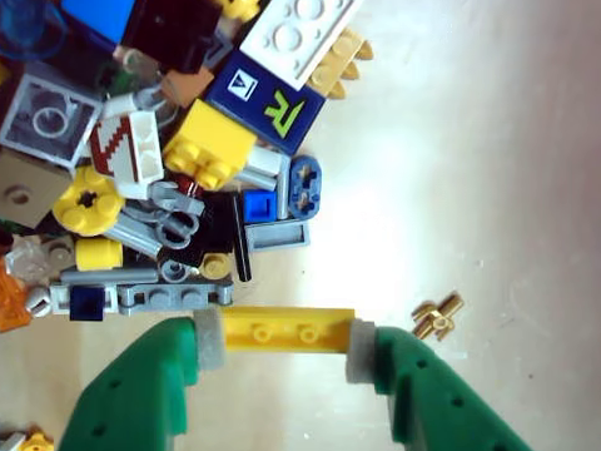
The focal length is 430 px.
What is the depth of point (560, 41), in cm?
10.1
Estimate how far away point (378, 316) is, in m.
0.129
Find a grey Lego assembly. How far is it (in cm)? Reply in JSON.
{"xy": [50, 118], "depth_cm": 8.9}
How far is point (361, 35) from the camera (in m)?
0.099
